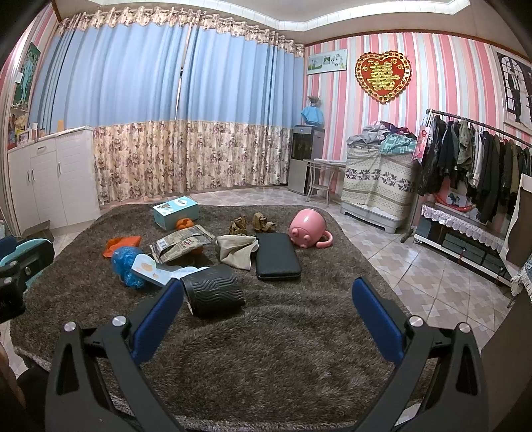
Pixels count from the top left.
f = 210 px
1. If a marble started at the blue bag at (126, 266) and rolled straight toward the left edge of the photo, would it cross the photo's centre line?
no
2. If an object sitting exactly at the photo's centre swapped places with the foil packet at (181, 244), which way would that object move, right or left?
left
